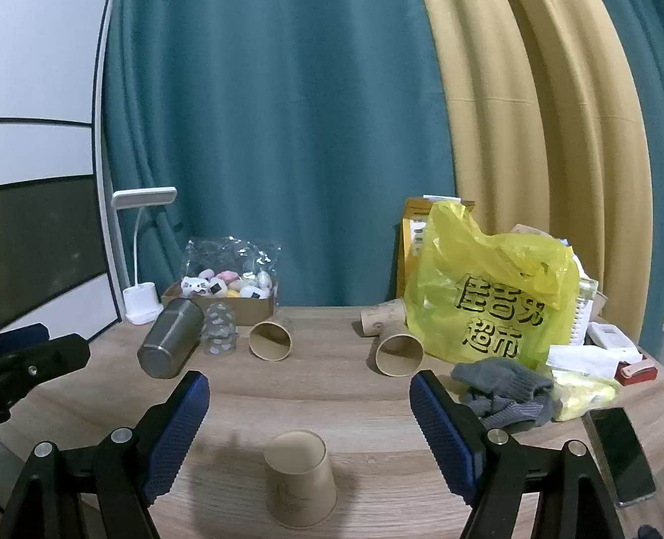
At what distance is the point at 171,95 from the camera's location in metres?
0.57

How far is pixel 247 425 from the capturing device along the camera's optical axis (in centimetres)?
34.1

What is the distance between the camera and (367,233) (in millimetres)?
663

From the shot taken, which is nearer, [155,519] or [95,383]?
[155,519]

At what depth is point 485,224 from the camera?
2.177 feet

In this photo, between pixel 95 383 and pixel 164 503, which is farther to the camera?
pixel 95 383

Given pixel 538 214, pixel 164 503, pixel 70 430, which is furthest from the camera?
pixel 538 214

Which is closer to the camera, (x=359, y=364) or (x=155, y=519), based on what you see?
(x=155, y=519)

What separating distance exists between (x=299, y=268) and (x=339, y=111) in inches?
14.95

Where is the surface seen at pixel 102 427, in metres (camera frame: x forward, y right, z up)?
(0.292, -0.316, -0.215)

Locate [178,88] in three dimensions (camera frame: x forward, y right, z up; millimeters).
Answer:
(562, -351, 437)

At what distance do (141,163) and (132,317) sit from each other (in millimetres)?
371

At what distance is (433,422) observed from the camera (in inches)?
3.57

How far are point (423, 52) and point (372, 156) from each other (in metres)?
0.30

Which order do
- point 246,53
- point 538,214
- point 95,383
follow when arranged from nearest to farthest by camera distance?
point 95,383
point 246,53
point 538,214

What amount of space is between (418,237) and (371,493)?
477mm

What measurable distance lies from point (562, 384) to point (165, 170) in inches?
34.38

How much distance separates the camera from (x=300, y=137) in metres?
0.64

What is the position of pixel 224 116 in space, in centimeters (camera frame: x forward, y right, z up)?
(59.4, -23.5, 34.8)

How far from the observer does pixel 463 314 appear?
473 millimetres

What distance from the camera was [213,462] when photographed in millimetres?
275

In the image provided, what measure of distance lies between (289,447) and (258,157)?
0.59 metres

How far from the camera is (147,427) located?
70 millimetres
